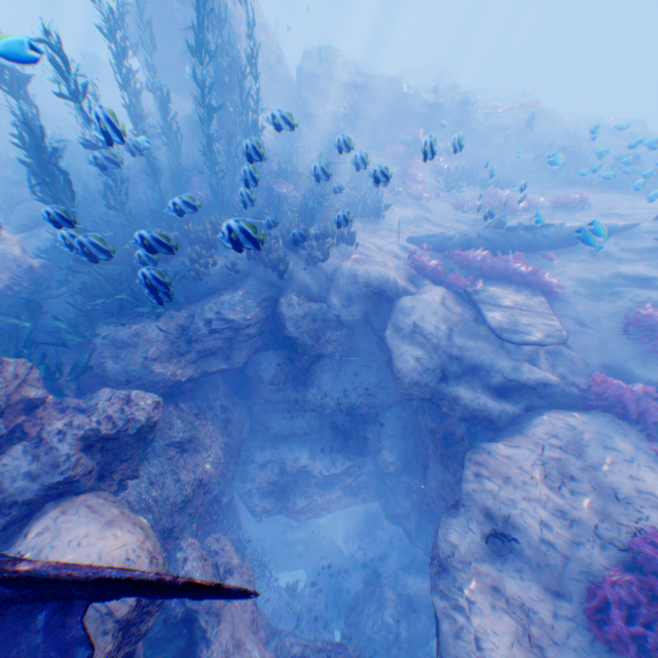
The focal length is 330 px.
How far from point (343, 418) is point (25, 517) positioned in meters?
9.01

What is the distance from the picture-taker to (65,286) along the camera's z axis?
31.6 ft

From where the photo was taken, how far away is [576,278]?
1093 centimetres

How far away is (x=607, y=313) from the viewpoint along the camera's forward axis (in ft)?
32.2

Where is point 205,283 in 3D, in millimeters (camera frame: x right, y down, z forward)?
(-3707, -1369, 9844)

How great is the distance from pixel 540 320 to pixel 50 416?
36.6 ft

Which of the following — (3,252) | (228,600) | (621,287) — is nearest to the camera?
(228,600)

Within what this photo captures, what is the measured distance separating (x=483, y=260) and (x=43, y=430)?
12379 mm

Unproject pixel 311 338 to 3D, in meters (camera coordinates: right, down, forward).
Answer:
(-0.57, 0.31, 10.35)

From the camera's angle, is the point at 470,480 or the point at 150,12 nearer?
the point at 470,480

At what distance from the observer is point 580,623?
5.34 m

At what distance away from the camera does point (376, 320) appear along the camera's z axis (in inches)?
433

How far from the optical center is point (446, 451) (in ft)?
29.5

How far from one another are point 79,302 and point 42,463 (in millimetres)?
5665

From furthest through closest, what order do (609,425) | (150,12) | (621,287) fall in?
(150,12)
(621,287)
(609,425)

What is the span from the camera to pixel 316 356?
35.4 ft

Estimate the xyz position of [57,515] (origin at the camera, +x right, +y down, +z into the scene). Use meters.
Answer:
(-3.93, 2.70, 4.76)

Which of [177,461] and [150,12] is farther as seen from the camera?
[150,12]

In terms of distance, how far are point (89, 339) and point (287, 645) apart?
8.41 m

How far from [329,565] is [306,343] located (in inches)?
502

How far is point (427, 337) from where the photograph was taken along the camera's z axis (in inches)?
374

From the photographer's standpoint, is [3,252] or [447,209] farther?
[447,209]

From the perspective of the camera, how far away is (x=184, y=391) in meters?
9.00
